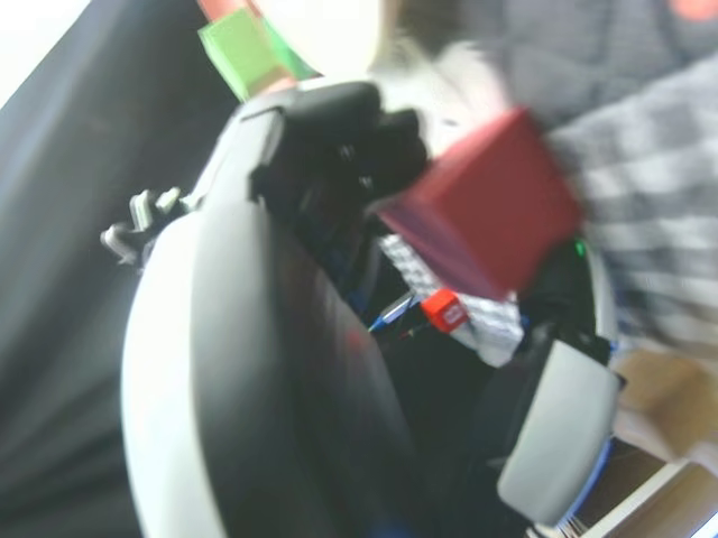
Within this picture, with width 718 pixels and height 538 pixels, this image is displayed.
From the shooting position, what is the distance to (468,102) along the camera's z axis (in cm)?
16.7

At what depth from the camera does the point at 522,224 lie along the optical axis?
0.14 meters

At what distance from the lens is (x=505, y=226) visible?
0.444 ft

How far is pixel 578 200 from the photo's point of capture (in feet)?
0.48

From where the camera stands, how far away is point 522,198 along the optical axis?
5.41 inches

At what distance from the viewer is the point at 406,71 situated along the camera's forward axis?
0.19 meters

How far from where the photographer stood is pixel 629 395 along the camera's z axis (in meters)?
0.15

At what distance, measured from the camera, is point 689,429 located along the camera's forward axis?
0.456ft
